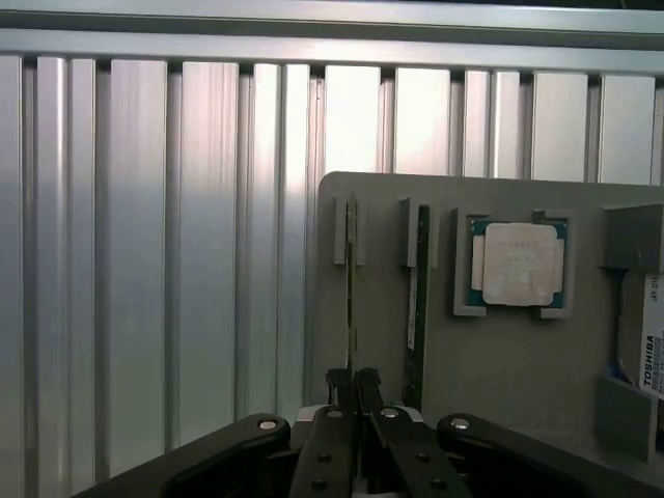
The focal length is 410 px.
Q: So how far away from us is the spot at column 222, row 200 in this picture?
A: 9.1 in
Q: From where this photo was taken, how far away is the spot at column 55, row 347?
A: 9.0 in
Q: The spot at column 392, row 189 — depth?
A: 8.9 in
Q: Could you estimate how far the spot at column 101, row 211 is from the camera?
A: 9.0 in
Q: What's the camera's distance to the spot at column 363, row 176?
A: 8.9 in
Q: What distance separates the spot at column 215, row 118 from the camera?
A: 9.1 in
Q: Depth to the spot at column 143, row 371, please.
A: 9.1 in
